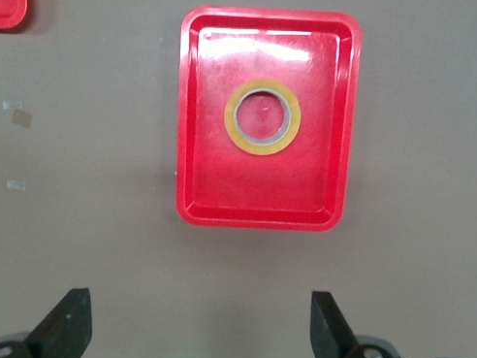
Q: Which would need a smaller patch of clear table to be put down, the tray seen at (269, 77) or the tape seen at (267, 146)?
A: the tape
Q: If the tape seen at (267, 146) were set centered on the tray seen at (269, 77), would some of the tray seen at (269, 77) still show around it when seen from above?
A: yes
